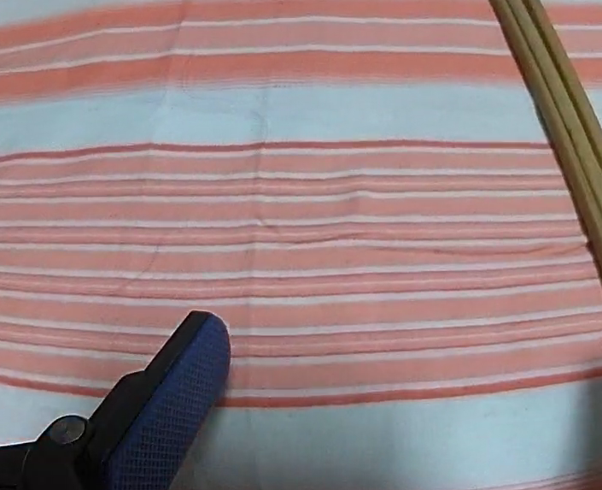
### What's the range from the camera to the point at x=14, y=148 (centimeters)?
about 18.3 cm

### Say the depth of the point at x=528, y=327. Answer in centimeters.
about 13.6 cm

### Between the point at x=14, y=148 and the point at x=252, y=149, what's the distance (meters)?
about 0.099 m

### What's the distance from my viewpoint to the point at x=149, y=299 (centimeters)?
about 15.2 cm

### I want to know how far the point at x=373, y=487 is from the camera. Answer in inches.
about 4.8 in

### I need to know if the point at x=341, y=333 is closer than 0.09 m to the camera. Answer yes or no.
no

